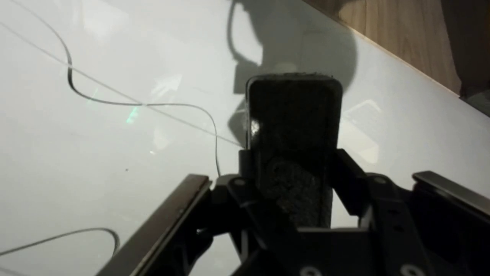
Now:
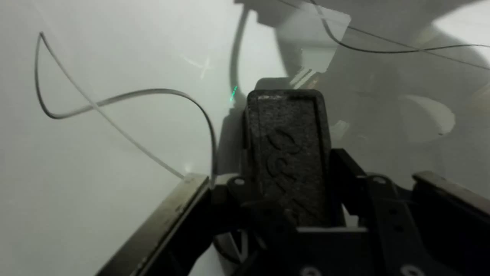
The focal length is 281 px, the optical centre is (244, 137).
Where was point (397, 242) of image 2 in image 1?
on the gripper
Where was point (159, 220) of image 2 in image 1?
on the gripper
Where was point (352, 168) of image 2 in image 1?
on the gripper
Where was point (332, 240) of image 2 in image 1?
on the gripper
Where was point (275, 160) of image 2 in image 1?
moved
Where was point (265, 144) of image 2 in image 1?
moved
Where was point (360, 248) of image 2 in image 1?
on the gripper
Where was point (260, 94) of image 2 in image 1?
moved
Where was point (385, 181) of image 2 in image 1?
on the gripper
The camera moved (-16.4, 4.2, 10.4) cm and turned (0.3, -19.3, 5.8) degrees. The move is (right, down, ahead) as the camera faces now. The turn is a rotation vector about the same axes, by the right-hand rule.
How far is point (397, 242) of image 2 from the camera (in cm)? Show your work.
Match in image 1: it moves with the camera, so can't triangulate
Estimated depth ≈ 8.0 cm
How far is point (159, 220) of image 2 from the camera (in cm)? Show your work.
Match in image 1: it moves with the camera, so can't triangulate
Estimated depth ≈ 9.5 cm
